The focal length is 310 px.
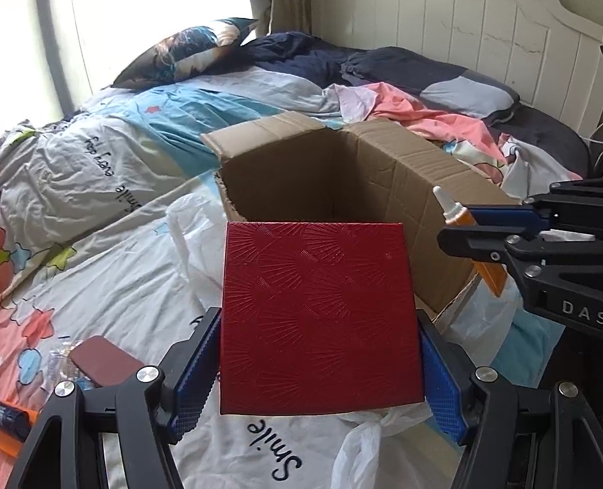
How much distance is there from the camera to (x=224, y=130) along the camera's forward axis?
36.0 cm

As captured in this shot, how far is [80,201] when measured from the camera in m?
0.456

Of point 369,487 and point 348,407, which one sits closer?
point 348,407

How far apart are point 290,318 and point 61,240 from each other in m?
0.560

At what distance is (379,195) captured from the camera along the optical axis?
1.173 ft

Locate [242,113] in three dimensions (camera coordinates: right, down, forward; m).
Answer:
(-0.130, -0.282, 0.618)

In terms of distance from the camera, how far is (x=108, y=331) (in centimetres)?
34.9

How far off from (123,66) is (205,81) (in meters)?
0.725

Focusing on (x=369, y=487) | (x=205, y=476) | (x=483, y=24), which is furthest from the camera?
(x=483, y=24)

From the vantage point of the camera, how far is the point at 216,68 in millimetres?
731

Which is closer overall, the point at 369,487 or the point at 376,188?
the point at 369,487

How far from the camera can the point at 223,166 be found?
31.4 centimetres

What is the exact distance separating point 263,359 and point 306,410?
2.1 cm

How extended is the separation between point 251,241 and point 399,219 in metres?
0.270

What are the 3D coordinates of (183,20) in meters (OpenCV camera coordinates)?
(-0.555, -1.009, 1.053)

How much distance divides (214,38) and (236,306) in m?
0.793

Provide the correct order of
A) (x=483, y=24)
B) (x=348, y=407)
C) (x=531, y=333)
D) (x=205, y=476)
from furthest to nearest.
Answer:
(x=483, y=24), (x=531, y=333), (x=205, y=476), (x=348, y=407)

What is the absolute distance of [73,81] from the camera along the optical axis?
0.905m

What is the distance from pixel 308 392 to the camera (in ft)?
0.284

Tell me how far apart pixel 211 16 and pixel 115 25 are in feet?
1.539

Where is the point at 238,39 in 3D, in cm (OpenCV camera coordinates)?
(-17.9, -55.4, 69.1)

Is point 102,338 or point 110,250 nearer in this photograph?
point 102,338

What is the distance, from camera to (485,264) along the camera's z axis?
0.504 ft
